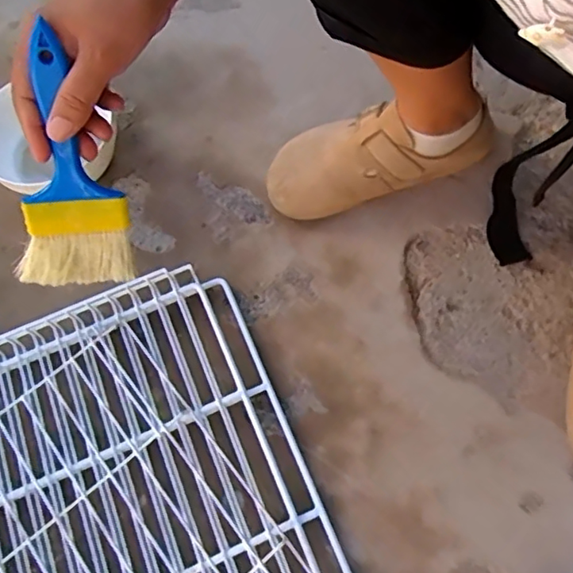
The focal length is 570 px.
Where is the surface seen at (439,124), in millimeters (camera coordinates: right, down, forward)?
(143, -152, 526)

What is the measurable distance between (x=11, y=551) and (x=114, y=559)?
0.280ft

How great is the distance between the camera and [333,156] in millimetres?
569

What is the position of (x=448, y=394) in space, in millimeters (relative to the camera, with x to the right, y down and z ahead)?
(151, 99, 535)

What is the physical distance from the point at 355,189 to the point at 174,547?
0.367 metres

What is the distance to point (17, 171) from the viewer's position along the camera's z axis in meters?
0.622

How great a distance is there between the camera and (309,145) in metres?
0.592

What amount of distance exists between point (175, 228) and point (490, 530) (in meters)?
0.413

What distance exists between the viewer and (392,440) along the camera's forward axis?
523 mm

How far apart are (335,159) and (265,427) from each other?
0.269 m

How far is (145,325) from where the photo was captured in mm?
557

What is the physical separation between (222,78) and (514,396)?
1.574ft

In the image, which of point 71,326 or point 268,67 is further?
point 268,67

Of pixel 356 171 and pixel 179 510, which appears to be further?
pixel 356 171

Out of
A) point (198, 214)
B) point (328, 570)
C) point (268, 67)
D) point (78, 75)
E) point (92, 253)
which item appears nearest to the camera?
point (78, 75)

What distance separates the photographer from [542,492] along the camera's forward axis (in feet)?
1.651

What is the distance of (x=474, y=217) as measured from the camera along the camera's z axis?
60.4cm

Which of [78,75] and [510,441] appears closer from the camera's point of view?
[78,75]

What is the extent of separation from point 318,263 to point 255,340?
0.103m

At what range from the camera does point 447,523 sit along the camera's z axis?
496 millimetres

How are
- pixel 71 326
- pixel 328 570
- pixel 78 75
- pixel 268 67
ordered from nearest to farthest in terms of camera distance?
pixel 78 75, pixel 328 570, pixel 71 326, pixel 268 67

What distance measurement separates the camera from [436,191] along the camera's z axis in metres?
0.615

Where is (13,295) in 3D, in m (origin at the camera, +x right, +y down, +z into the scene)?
(-0.277, 0.009, 0.570)
